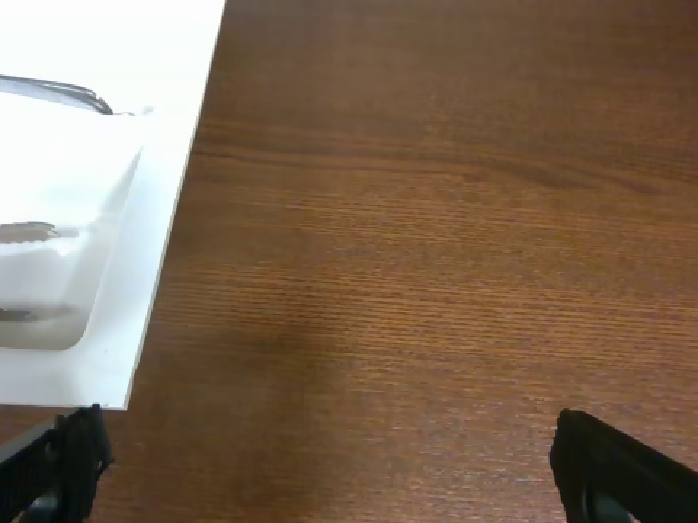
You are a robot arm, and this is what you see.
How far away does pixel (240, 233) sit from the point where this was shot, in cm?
Estimated at 22.2cm.
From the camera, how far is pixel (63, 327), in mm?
It's 188mm away.
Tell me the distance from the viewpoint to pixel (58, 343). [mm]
Roughly 185mm from the viewpoint.
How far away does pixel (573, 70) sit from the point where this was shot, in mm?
Looks like 310mm.
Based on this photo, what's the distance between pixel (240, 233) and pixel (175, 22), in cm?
It comes to 12.4cm.
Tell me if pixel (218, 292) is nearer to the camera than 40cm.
Yes
